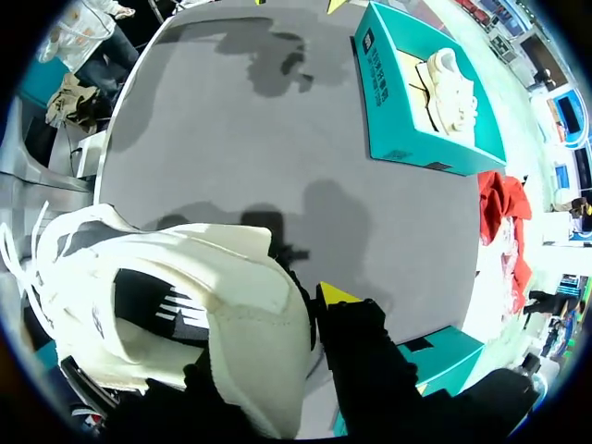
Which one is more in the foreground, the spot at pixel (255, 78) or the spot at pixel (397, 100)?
the spot at pixel (397, 100)
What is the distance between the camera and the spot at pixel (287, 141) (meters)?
0.325 metres
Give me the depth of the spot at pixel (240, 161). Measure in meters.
0.317 metres
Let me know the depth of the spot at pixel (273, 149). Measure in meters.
0.323 metres
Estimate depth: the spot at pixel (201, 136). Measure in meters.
0.312 metres
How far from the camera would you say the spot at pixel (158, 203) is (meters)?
0.301 metres
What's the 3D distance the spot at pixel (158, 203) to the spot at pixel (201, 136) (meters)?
0.151 metres
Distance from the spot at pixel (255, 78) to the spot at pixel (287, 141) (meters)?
0.165 metres
